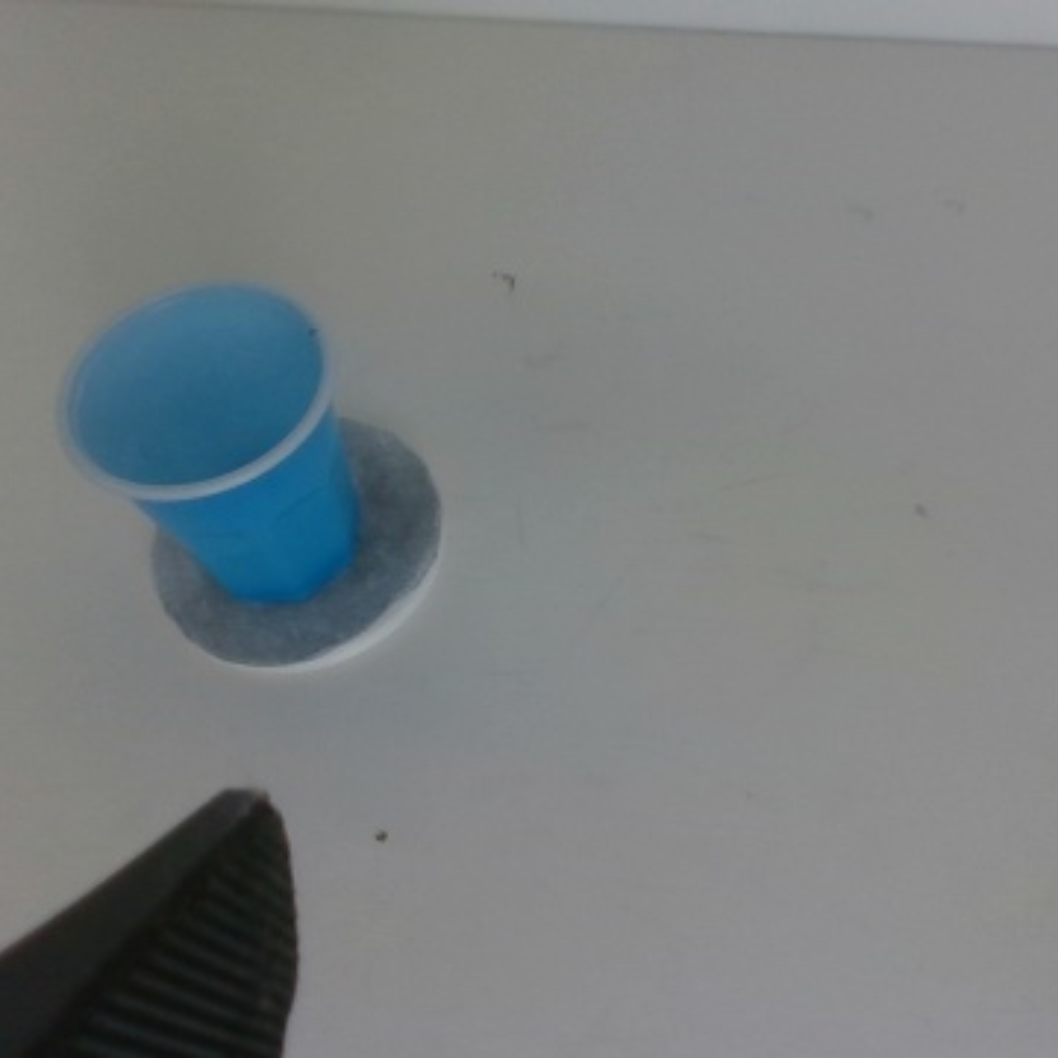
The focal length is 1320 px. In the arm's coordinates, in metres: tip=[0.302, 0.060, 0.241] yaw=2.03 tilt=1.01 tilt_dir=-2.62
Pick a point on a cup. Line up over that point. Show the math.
Cup: at (218, 436)
Spot straight below the gripper: below the picture
Offset right in the picture ≈ -0.133 m
Offset up in the picture ≈ 0.195 m
Picture right, in the arm's axes = (cos(yaw), sin(yaw)) = (cos(2.03), sin(2.03)) = (-0.443, 0.896)
Picture up, in the arm's axes = (-sin(yaw), cos(yaw)) = (-0.896, -0.443)
Move = offset right · picture right + offset up · picture up = -0.133 · (-0.443, 0.896) + 0.195 · (-0.896, -0.443) = (-0.116, -0.206) m
Target = tip + move = (0.302, 0.060) + (-0.116, -0.206) = (0.186, -0.146) m
Length of the move = √((-0.116)² + (-0.206)²) = 0.236 m
Lined up to begin with (within 0.02 m)? 0.236 ≥ 0.02, so no
